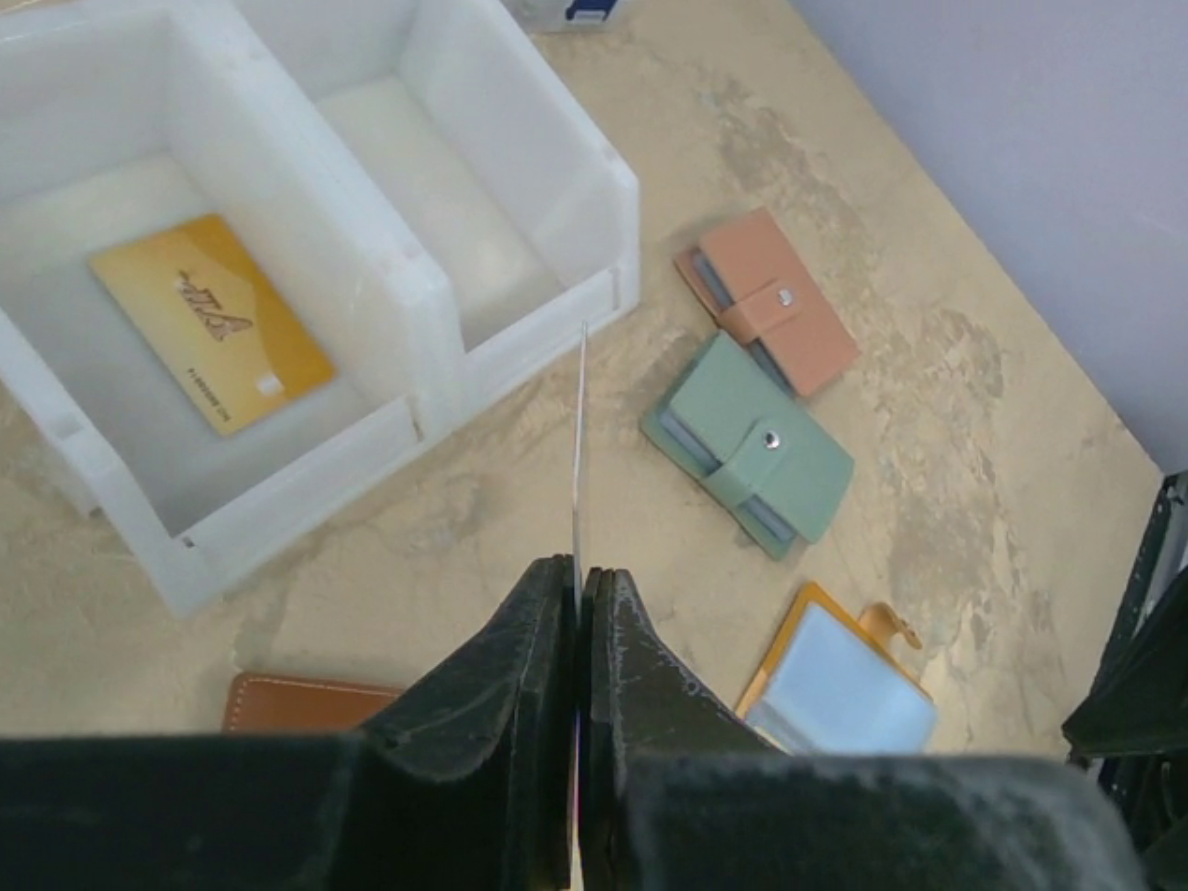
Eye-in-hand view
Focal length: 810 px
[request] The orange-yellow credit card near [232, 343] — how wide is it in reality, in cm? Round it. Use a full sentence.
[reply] For the orange-yellow credit card near [232, 343], the width is 5 centimeters.
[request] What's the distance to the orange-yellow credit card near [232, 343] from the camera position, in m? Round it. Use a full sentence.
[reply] The estimated depth of the orange-yellow credit card near [232, 343] from the camera is 0.32 meters.
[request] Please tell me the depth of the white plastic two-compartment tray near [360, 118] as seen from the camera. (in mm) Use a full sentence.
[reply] Measured from the camera, the white plastic two-compartment tray near [360, 118] is 386 millimeters away.
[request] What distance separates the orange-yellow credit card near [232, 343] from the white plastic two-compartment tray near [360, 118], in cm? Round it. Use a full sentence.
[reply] Measured in 3D, the distance from the orange-yellow credit card near [232, 343] to the white plastic two-compartment tray near [360, 118] is 14 centimeters.
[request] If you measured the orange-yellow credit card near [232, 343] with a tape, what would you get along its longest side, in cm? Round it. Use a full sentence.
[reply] Based on the photo, the length of the orange-yellow credit card near [232, 343] is estimated at 9 centimeters.
